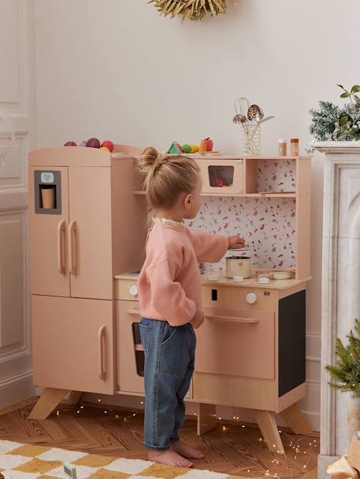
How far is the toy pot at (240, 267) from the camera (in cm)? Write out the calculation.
Edge pixels: (225, 267), (251, 267)
Physical size ≈ 11.1 cm
Apparent size = 251 − 225 = 26 px
Focal length ≈ 860 px
Depth = focal length × physical size / apparent size = 860 × 11.1 / 26 = 367.2 cm
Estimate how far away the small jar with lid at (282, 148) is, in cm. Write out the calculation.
Edge pixels: (282, 138), (282, 156)
Physical size ≈ 7.6 cm
Apparent size = 156 − 138 = 18 px
Depth = focal length × physical size / apparent size = 860 × 7.6 / 18 = 363.1 cm
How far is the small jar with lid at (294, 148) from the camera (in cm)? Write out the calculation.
Edge pixels: (294, 138), (294, 156)
Physical size ≈ 7.8 cm
Apparent size = 156 − 138 = 18 px
Depth = focal length × physical size / apparent size = 860 × 7.8 / 18 = 372.7 cm
